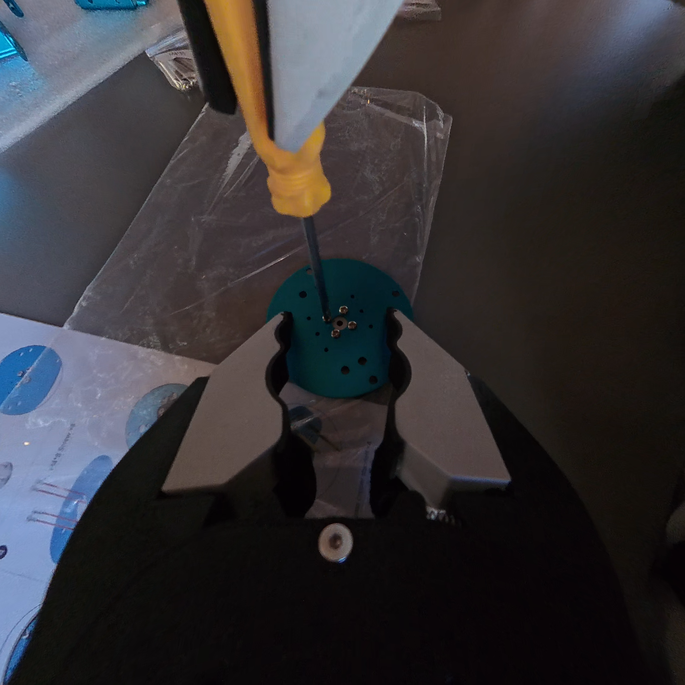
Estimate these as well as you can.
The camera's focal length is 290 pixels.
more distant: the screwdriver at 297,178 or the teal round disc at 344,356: The teal round disc.
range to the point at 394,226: 18 cm.
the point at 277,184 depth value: 7 cm.
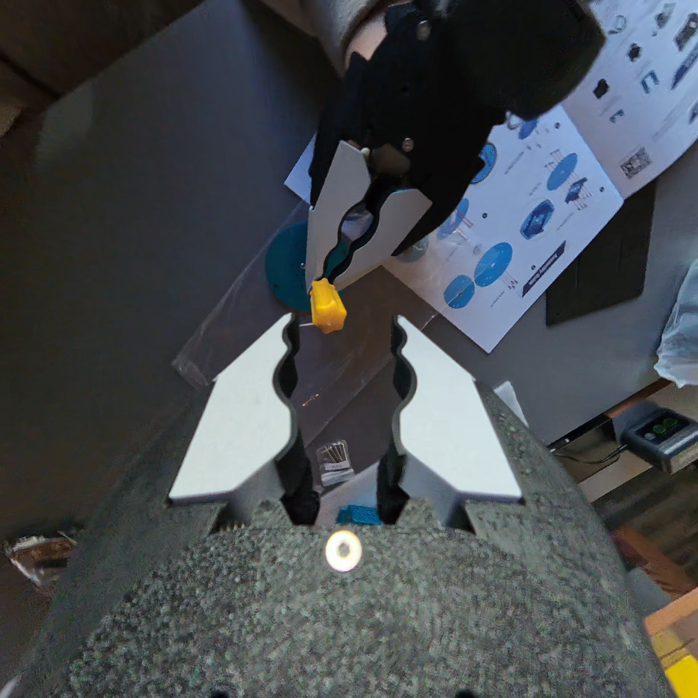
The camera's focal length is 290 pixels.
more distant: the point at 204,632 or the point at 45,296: The point at 45,296.
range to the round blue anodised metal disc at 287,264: 27 cm.
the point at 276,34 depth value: 22 cm.
